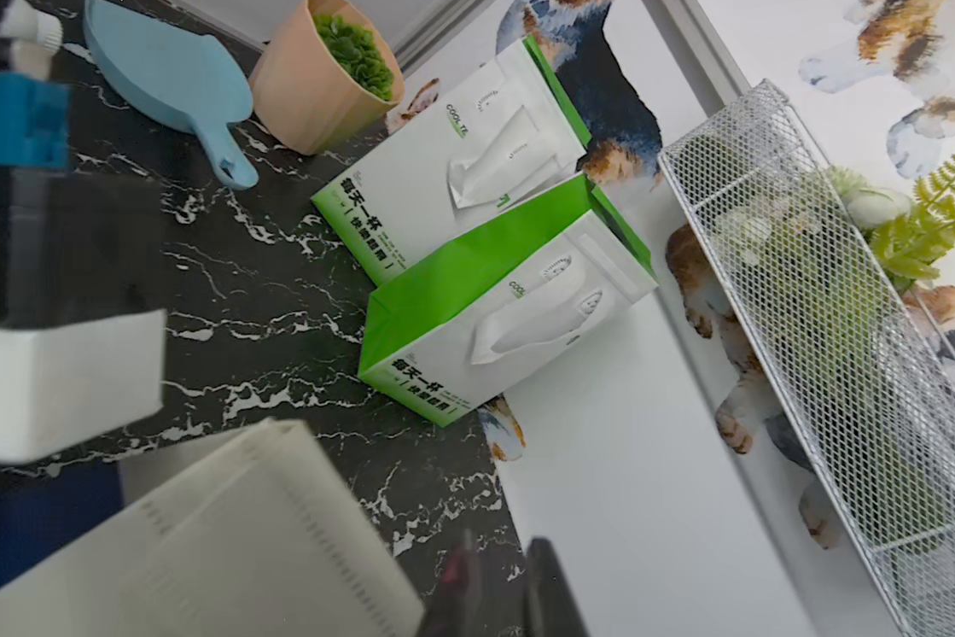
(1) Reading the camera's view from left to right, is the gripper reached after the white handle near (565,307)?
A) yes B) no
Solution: B)
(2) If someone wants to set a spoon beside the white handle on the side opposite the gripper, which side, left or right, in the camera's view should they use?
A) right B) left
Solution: A)
